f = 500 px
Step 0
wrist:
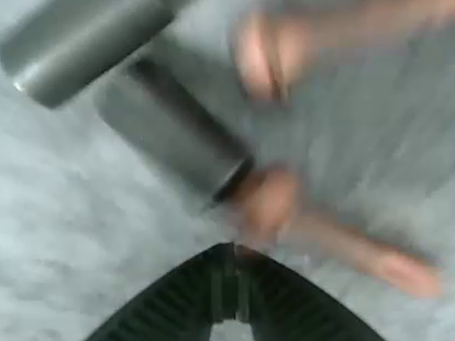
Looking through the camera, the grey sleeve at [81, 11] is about 9 cm away.
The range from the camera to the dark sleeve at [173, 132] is 10 cm.
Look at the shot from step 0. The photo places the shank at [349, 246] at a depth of 12 cm.
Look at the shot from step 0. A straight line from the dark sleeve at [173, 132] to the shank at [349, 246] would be 5 cm long.
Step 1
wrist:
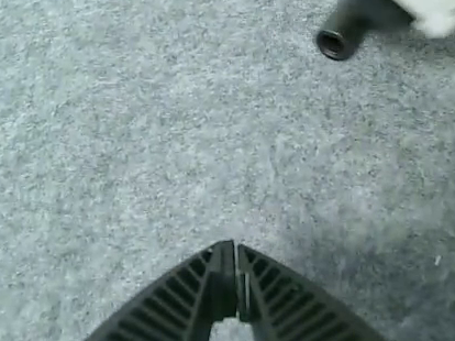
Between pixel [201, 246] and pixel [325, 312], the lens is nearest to pixel [325, 312].
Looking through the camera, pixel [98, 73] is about 20 cm away.
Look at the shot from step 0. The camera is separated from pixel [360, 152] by 11 cm.
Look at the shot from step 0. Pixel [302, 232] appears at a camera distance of 12 cm.
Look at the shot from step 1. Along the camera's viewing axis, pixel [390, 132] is 16 cm out.
